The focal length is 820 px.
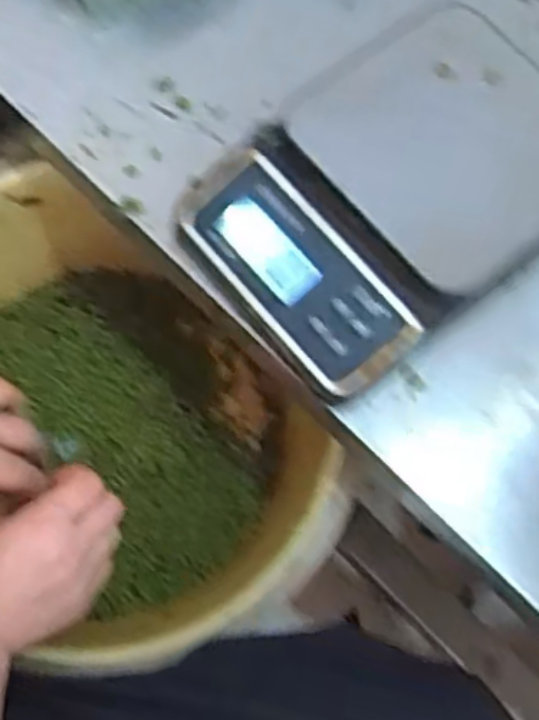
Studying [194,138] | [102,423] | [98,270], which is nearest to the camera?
[194,138]

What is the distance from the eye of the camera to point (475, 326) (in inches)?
19.91

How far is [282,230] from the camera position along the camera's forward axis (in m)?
0.48

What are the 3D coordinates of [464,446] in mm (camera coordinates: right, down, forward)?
(107, 51, 480)

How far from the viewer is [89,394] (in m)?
0.64

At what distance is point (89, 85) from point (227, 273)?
6.26 inches

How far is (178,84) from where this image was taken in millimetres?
536

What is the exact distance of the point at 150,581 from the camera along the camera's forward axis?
0.61 metres

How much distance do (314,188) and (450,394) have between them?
140 mm

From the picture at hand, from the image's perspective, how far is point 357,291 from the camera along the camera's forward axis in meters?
0.47

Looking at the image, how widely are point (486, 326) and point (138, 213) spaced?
0.705 ft

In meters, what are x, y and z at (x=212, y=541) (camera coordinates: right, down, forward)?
(-0.046, 0.143, 0.633)

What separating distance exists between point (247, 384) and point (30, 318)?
0.626ft

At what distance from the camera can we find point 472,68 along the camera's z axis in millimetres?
522

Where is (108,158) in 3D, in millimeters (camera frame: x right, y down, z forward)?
(-101, -122, 520)

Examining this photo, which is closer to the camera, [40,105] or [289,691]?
[289,691]

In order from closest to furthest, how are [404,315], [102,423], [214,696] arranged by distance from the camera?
[214,696] < [404,315] < [102,423]

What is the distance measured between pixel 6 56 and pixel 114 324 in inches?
9.04

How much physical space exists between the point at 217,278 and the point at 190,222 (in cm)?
3.8

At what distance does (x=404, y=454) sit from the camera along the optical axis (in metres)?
0.47

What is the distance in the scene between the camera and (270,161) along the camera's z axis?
0.50m

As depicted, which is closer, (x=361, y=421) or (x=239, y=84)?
(x=361, y=421)

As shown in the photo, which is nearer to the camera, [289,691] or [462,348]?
[289,691]
